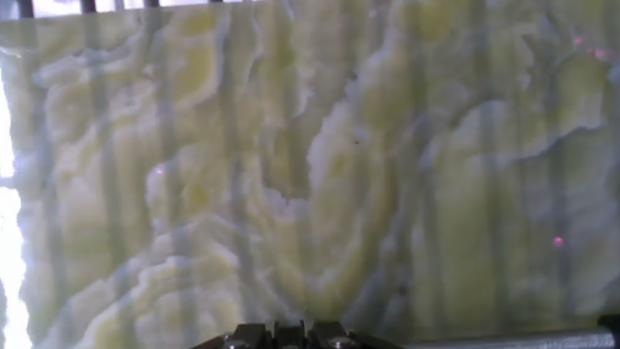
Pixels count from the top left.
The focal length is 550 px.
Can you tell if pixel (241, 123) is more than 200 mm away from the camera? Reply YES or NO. YES
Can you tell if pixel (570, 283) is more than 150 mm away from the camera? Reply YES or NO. YES
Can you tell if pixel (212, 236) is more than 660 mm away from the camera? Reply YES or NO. NO
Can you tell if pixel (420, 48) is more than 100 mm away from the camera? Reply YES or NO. YES
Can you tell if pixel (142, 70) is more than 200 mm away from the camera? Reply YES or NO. YES
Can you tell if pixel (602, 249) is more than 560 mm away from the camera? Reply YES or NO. NO
